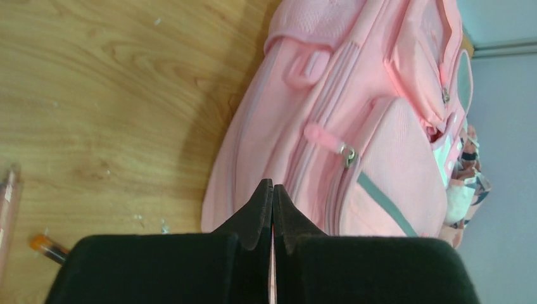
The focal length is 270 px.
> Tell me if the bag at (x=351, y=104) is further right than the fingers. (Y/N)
Y.
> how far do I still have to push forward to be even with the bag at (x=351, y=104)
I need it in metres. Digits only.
0.085
